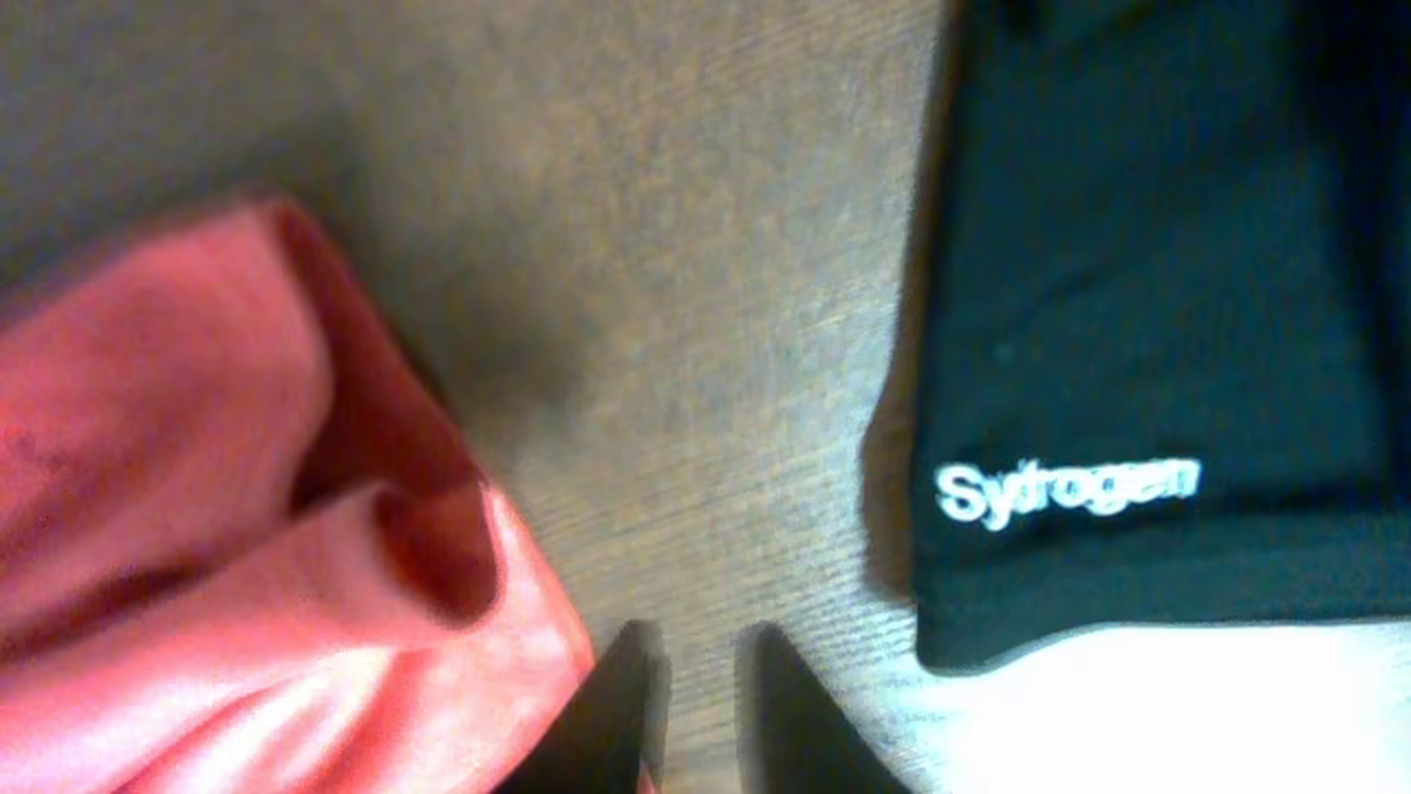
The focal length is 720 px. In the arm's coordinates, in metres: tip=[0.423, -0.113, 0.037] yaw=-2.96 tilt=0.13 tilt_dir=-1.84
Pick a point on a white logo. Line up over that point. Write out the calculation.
White logo: at (977, 497)
Going straight down, the gripper lands at: (686, 513)
Error right in the picture ≈ 0.050 m
Error up in the picture ≈ 0.008 m
Picture right, in the arm's axes = (cos(yaw), sin(yaw)) = (cos(-2.96), sin(-2.96)) = (-0.984, -0.181)
Picture up, in the arm's axes = (-sin(yaw), cos(yaw)) = (0.181, -0.984)
Move = error right * picture right + error up * picture up = 0.050 * (-0.984, -0.181) + 0.008 * (0.181, -0.984) = (-0.048, -0.017) m
Goal = tip + move = (0.423, -0.113) + (-0.048, -0.017) = (0.375, -0.130) m
Distance to move = sqrt((-0.048)^2 + (-0.017)^2) = 0.051 m
Lined up to begin with (within 0.02 m)? 0.051 >= 0.02, so no
